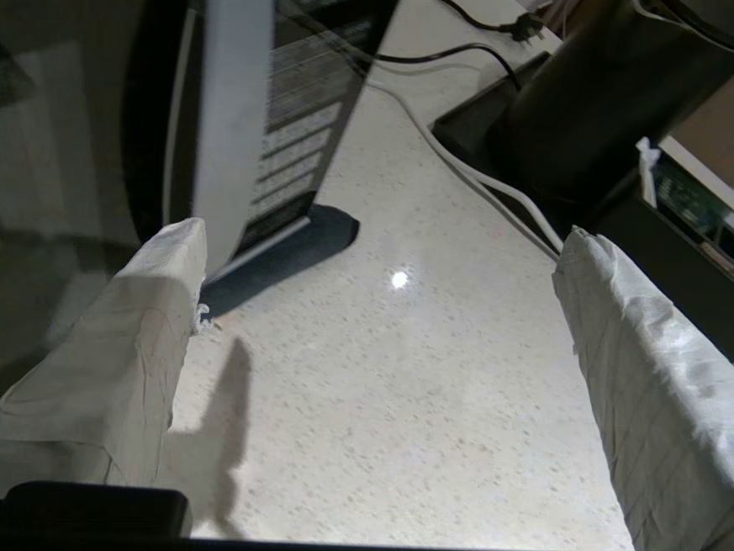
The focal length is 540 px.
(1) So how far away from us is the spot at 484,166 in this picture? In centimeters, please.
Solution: Around 53.7cm.
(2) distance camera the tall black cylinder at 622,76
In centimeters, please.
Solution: Looks like 43.0cm.
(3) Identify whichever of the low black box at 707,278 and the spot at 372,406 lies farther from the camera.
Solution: The low black box at 707,278 is further.
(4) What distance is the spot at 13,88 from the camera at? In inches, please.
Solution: 5.7in from the camera.
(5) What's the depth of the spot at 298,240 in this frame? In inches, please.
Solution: 15.7in or so.
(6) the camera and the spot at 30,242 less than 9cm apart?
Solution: Nope
